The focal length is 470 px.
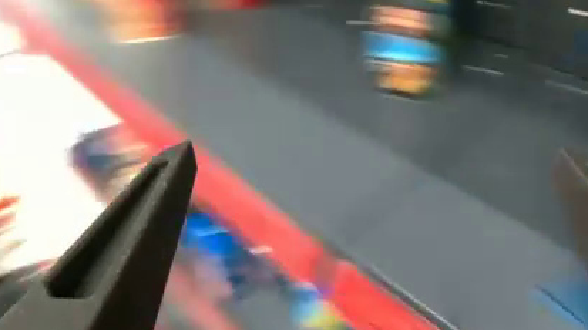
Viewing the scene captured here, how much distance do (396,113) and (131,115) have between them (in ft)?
0.90

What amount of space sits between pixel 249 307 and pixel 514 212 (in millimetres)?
517

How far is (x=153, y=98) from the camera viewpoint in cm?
52.1

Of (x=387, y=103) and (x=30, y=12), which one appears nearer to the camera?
(x=387, y=103)

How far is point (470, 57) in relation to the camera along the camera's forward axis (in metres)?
0.52

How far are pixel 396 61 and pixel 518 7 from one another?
0.435ft

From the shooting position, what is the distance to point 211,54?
22.60 inches

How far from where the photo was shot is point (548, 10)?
42.7 cm

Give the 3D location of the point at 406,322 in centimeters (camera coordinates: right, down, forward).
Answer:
(8.1, 11.3, 32.7)

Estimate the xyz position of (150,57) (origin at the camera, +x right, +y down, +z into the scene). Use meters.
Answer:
(-0.170, -0.130, 0.583)

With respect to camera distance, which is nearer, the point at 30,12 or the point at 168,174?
the point at 168,174

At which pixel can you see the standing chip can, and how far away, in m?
[410,10], 0.454 m

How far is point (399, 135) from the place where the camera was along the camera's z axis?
17.94 inches

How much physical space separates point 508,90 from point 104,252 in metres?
0.50

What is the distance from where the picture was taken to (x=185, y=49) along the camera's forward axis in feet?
1.94

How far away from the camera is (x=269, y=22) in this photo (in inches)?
24.21

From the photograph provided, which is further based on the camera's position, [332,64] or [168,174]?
[332,64]

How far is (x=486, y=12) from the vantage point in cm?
47.6
